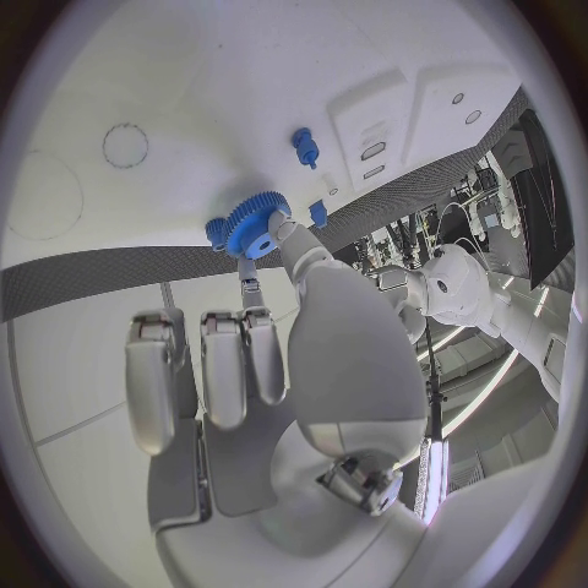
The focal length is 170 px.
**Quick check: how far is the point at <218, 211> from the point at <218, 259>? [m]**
0.132 m

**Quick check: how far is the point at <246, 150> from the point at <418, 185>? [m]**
0.341 m

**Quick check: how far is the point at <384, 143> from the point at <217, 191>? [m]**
0.143 m

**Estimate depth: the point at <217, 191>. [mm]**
110 mm

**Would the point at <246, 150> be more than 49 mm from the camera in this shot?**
yes

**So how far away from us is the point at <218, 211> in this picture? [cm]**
13.4 cm

